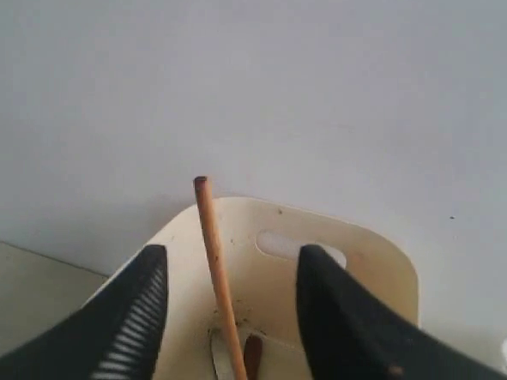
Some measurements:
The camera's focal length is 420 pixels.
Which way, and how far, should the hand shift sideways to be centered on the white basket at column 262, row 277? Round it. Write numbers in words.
Right three centimetres.

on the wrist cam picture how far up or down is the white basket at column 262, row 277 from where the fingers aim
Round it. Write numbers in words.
Down sixteen centimetres.

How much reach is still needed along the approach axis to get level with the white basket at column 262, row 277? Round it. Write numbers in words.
Twenty-two centimetres.

